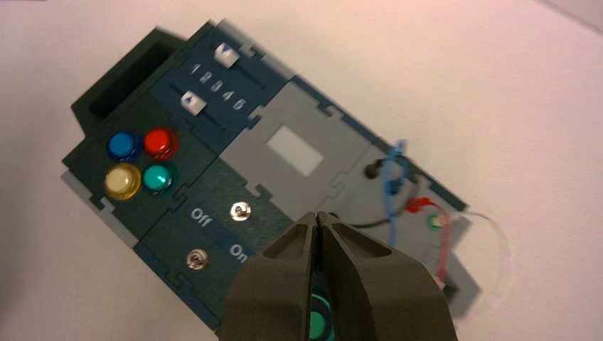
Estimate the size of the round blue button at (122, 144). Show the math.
Real span ≈ 2.3 cm
Edge pixels: (108, 144), (134, 144)
Span in pixels = 134 - 108 = 26 px
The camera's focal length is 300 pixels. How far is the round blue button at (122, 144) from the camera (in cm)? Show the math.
Distance = focal length × real span / span in pixels = 300 × 2.3 / 26 = 26.5 cm
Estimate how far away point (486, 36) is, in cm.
37.8
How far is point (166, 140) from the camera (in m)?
0.27
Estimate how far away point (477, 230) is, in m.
0.32
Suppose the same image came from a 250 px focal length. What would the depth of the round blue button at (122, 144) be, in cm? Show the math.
Distance = focal length × real span / span in pixels = 250 × 2.3 / 26 = 22.1 cm
